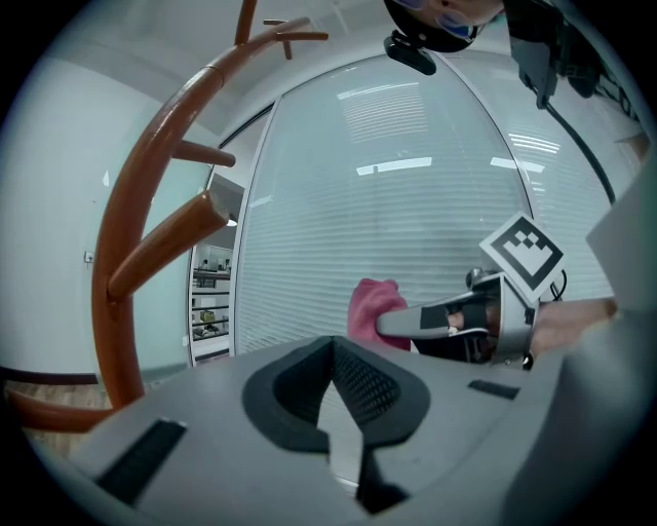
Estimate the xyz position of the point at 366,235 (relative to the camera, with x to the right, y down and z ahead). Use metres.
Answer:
(0.100, -0.071, 0.418)

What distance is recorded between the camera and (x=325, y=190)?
49.4 cm

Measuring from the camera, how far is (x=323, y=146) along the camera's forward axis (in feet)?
1.740

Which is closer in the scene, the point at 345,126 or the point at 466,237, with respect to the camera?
the point at 466,237

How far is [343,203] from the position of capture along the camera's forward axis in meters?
0.462

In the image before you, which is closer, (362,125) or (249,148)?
(362,125)

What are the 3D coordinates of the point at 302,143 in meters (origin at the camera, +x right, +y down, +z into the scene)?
(-0.126, -0.524, 0.583)

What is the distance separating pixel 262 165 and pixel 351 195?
535 mm

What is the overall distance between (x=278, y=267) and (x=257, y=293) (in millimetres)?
150

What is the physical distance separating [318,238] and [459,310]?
41.7cm

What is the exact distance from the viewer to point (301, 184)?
54.5 centimetres

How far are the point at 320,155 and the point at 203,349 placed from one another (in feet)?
6.111

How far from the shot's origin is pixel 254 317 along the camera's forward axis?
563 millimetres

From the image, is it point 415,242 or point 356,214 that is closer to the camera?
point 415,242

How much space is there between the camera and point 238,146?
4.554 ft

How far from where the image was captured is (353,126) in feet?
1.595

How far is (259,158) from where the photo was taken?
68.9cm
